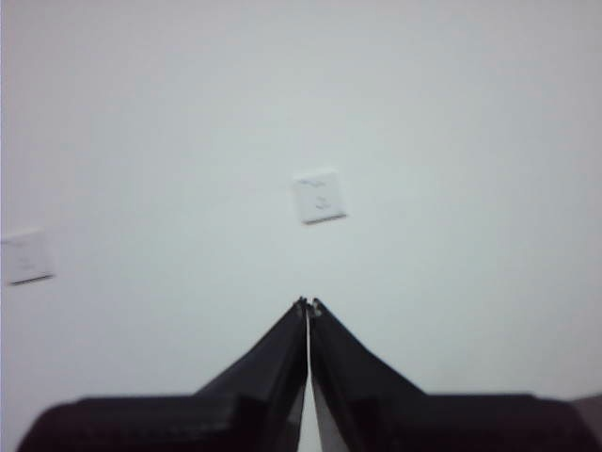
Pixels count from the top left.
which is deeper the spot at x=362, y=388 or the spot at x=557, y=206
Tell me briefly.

The spot at x=557, y=206, I'd say.

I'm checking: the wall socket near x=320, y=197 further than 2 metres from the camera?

no

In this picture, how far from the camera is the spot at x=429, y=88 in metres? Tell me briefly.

I'd say 0.836 metres.

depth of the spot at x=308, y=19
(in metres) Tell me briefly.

I'd estimate 0.823 metres.

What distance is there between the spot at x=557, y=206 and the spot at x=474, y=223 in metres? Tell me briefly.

Close to 0.169 metres.

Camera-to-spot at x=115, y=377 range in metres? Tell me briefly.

Estimated at 0.781 metres.

